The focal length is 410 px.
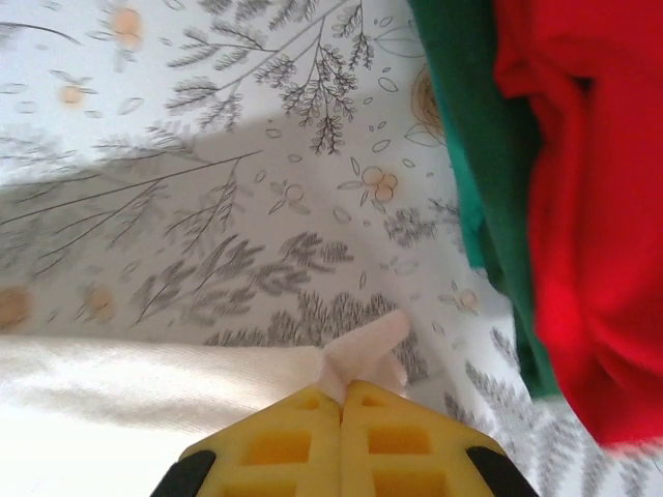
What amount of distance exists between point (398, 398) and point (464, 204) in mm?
118

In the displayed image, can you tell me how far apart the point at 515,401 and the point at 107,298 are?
0.200m

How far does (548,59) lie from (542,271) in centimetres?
6.2

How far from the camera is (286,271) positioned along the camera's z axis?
0.190m

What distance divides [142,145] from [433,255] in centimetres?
14.6

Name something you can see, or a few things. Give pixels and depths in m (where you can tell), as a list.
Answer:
- dark green t-shirt [486, 154]: 0.141 m
- cream hem [363, 356]

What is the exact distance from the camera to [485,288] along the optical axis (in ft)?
0.616

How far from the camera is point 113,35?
7.38 inches

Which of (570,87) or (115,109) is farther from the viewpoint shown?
(115,109)

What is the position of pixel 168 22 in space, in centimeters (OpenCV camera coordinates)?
(-7.8, -10.5, 18.7)

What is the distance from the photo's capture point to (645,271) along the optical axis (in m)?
0.104

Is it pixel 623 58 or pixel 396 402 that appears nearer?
pixel 396 402

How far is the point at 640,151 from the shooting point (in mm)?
103

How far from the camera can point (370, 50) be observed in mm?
185

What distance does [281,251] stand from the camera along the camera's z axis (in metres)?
0.190

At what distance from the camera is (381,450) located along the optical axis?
0.071 metres

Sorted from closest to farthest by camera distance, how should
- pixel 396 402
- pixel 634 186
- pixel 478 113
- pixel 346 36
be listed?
1. pixel 396 402
2. pixel 634 186
3. pixel 478 113
4. pixel 346 36

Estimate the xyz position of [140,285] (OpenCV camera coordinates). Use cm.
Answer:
(-9.3, 1.8, 19.2)
